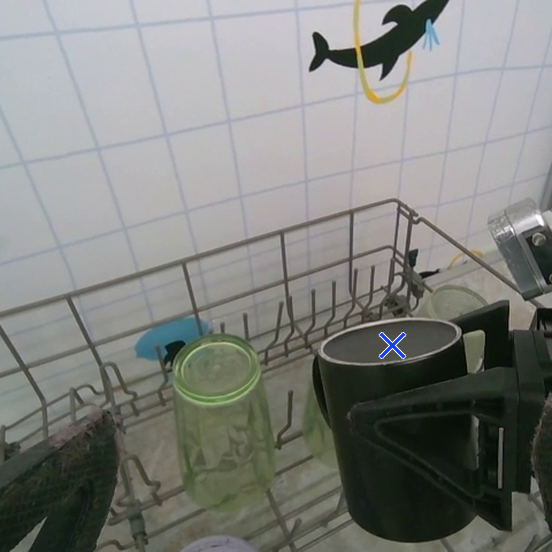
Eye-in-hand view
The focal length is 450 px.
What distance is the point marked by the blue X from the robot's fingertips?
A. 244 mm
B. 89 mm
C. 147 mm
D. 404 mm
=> C
